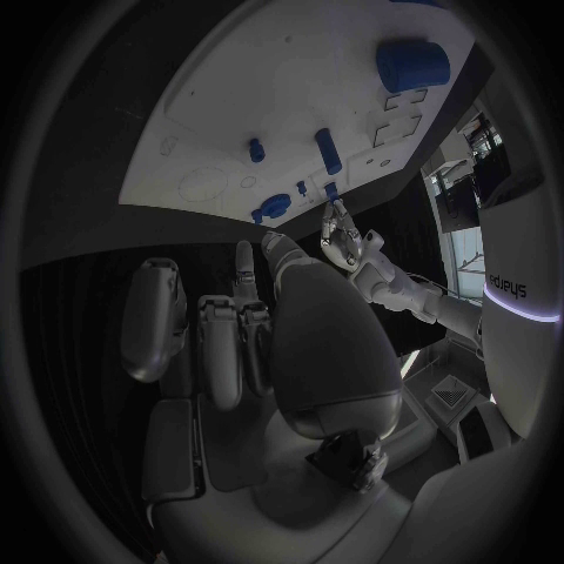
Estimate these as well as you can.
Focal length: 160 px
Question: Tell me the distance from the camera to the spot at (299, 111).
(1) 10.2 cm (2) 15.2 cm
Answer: 1

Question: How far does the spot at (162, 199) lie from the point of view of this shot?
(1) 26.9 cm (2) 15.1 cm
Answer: 2

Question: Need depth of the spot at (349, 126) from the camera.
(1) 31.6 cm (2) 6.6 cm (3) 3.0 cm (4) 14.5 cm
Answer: 4

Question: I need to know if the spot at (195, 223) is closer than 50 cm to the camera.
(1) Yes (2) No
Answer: 1

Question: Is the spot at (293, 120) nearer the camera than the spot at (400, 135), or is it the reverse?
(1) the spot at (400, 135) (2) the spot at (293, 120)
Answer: 2

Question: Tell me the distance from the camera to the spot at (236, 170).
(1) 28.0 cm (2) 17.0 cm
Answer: 2

